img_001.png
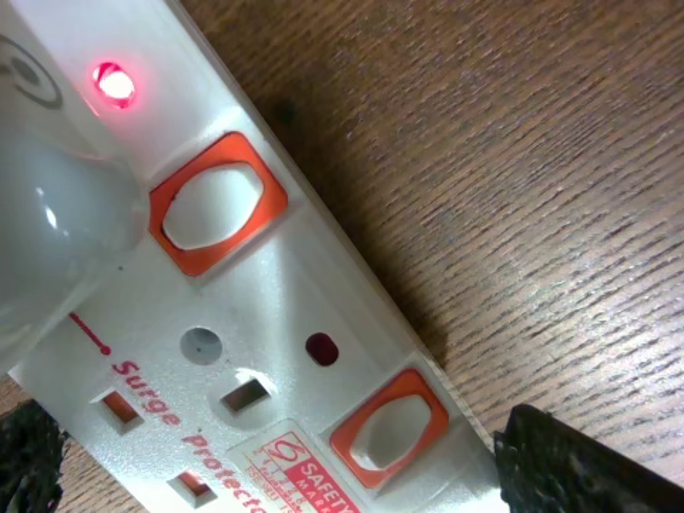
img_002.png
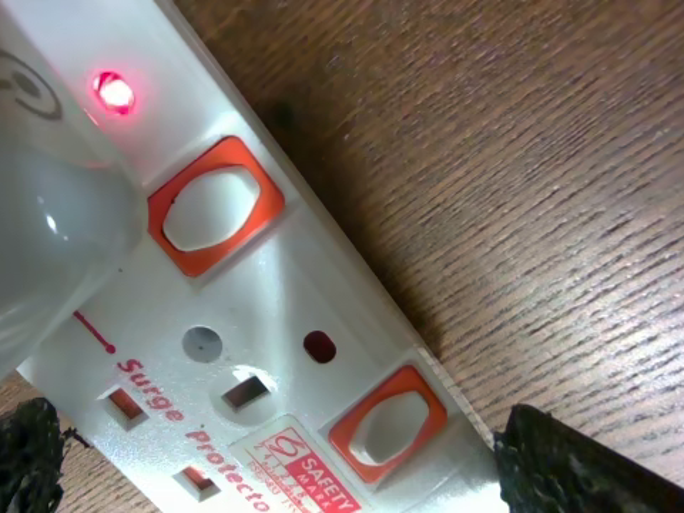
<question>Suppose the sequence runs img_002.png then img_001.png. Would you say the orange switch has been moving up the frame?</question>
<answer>no</answer>
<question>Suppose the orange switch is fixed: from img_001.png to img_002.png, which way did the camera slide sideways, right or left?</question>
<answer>right</answer>
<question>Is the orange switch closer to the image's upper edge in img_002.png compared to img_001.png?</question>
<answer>yes</answer>
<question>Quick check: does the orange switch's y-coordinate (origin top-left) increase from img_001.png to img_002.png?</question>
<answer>no</answer>
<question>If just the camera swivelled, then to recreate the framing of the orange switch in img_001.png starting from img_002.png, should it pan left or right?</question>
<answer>left</answer>
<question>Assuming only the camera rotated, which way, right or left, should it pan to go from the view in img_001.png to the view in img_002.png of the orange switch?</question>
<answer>right</answer>
